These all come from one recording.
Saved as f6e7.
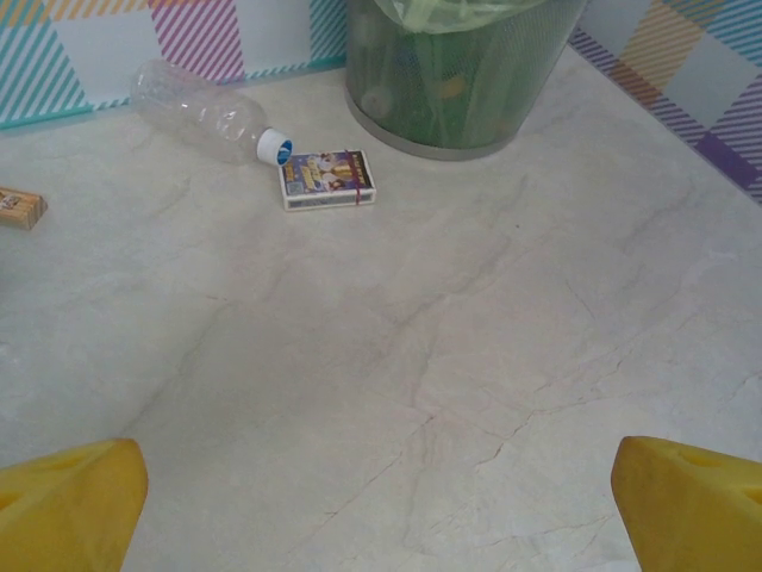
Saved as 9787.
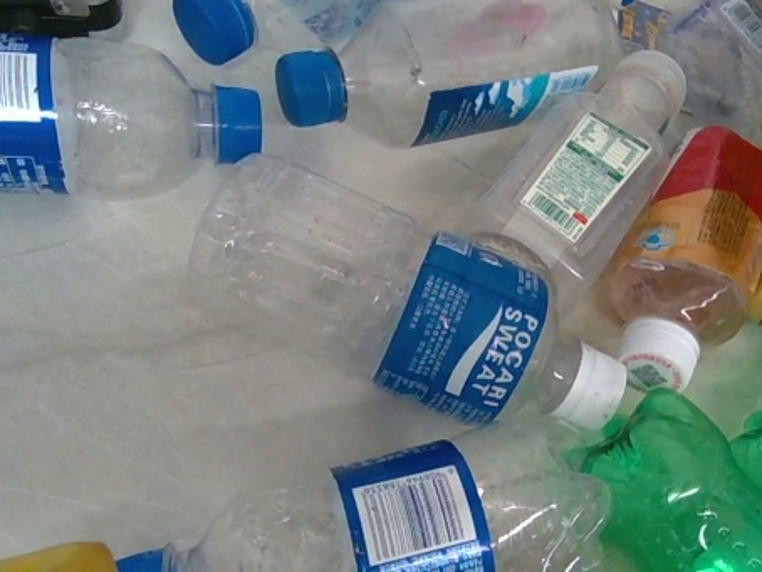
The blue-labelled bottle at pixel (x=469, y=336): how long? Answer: Approximately 160 mm
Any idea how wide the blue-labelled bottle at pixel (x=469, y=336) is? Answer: Approximately 59 mm
